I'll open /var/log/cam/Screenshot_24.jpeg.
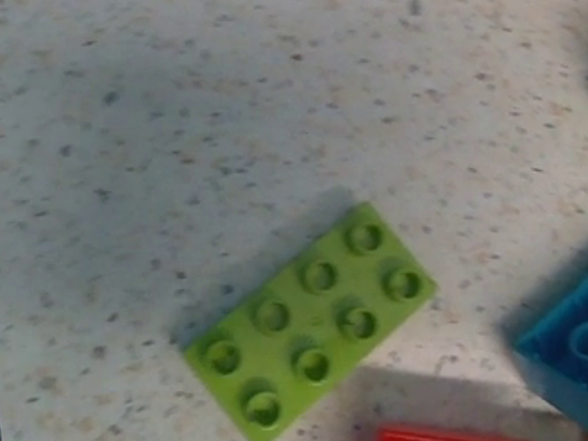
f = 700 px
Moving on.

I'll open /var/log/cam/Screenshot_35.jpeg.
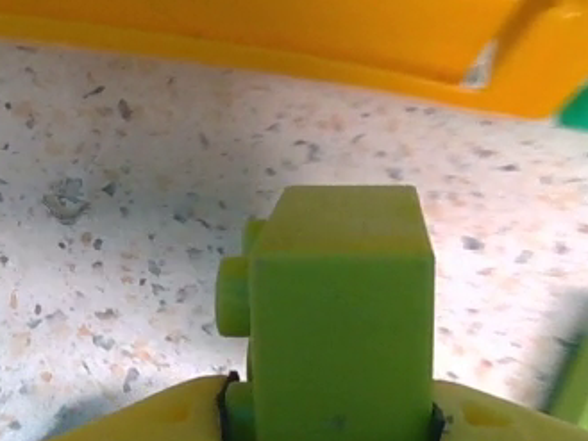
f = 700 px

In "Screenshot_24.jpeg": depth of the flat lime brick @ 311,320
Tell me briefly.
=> I'd say 0.182 m.
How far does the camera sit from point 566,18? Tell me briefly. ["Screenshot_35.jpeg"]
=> 0.092 m from the camera.
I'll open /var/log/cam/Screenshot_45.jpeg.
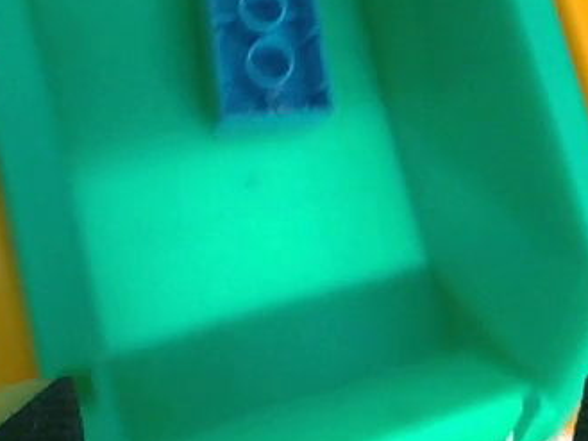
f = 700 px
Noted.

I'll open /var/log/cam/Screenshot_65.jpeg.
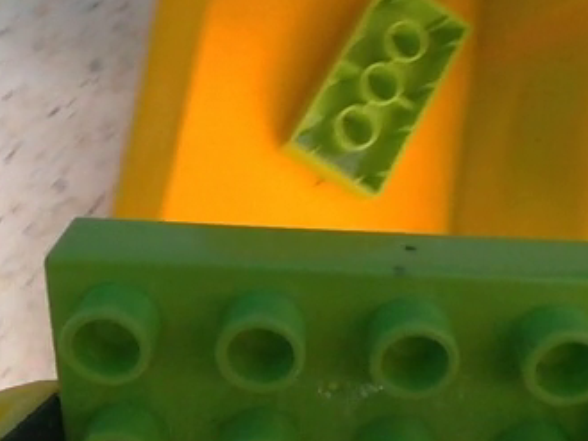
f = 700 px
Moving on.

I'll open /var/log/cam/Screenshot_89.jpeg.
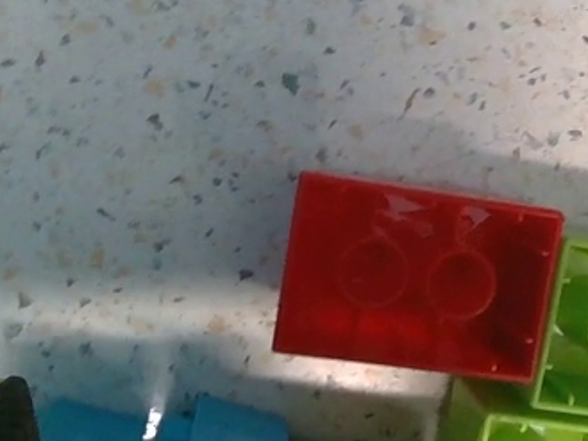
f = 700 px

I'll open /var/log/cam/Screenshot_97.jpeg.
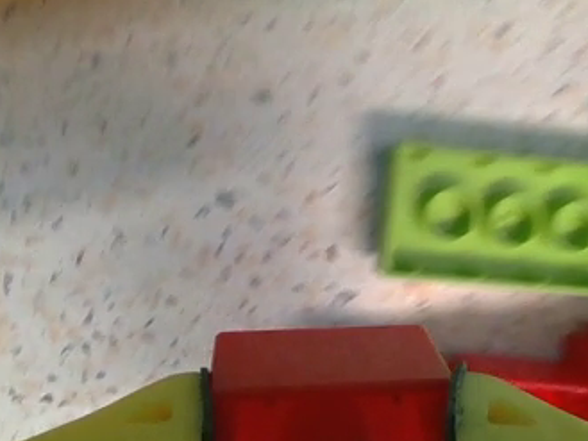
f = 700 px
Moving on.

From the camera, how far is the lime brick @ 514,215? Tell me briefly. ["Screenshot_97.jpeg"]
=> About 0.169 m.
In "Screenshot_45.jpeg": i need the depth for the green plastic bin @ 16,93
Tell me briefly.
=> Approximately 0.118 m.
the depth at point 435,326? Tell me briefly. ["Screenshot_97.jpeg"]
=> Roughly 0.180 m from the viewpoint.
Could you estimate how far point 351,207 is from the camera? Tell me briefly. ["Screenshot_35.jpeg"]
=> 0.096 m, roughly.
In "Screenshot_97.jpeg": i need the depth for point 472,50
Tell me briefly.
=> The camera is 0.173 m from point 472,50.
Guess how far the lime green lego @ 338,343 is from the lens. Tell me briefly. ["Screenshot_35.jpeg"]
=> Somewhere near 0.078 m.
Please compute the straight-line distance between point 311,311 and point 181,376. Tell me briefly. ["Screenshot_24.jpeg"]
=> I get 0.038 m.
